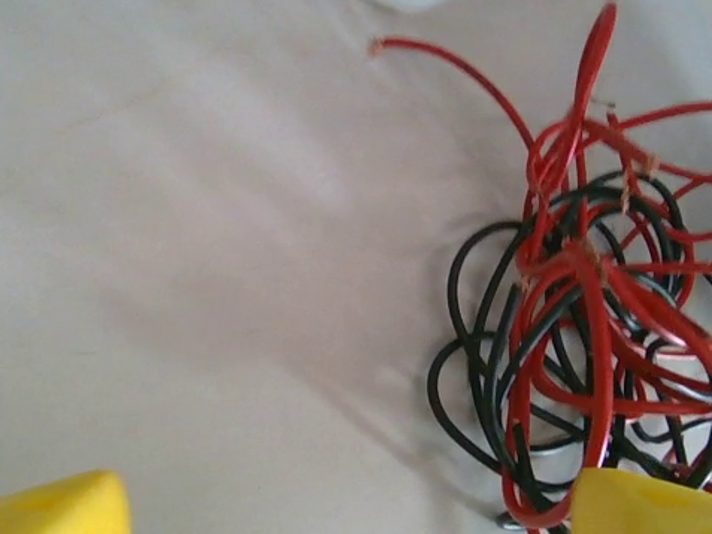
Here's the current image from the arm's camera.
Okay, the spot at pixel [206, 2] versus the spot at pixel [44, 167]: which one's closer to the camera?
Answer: the spot at pixel [44, 167]
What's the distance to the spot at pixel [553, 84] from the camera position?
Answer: around 26 cm
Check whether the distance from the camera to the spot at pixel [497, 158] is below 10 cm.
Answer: no
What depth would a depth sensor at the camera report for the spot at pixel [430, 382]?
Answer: around 18 cm
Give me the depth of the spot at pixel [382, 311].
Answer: around 18 cm
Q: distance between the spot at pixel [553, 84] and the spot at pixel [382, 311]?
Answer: around 14 cm
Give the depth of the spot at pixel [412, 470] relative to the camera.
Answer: around 17 cm
